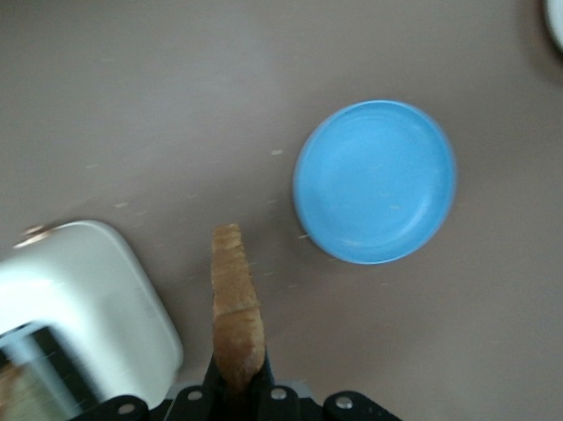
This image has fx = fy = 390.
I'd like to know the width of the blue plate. About 0.205 metres across.
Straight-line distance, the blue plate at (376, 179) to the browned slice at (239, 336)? I'd say 0.394 metres.
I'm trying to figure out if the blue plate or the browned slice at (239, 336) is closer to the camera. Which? Closer: the browned slice
